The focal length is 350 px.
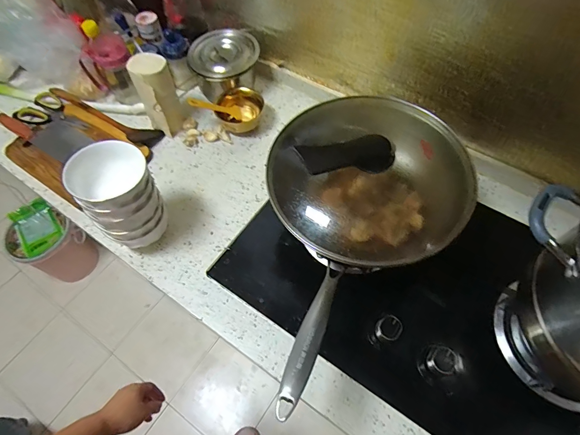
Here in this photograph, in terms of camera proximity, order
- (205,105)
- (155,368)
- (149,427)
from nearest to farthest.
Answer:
(205,105), (149,427), (155,368)

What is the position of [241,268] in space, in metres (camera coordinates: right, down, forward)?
(-0.091, 0.095, 0.660)

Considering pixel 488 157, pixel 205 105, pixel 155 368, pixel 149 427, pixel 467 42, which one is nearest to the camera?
pixel 467 42

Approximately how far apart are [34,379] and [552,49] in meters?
1.797

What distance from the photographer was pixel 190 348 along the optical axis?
4.433 feet

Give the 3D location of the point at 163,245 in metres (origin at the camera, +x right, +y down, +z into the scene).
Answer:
(-0.258, 0.058, 0.715)

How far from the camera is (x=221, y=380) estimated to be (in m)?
1.322

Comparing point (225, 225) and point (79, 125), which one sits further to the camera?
point (79, 125)

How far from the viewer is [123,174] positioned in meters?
0.594

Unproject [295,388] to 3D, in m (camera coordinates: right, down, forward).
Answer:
(0.007, 0.192, 0.393)

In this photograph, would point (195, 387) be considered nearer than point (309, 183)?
No

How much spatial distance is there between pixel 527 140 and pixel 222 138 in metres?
0.638

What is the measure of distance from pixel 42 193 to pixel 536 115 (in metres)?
1.041

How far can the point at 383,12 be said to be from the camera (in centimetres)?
65.4

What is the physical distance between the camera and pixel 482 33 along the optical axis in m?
0.587

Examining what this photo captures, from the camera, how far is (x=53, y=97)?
89.9 centimetres

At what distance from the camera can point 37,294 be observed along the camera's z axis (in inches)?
57.25

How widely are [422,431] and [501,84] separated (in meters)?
0.598

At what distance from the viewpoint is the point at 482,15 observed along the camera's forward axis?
1.866 feet

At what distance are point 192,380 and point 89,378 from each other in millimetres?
390

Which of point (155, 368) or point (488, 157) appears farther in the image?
point (155, 368)

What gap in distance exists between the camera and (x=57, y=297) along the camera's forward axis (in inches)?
57.15

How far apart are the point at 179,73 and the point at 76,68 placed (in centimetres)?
27.1
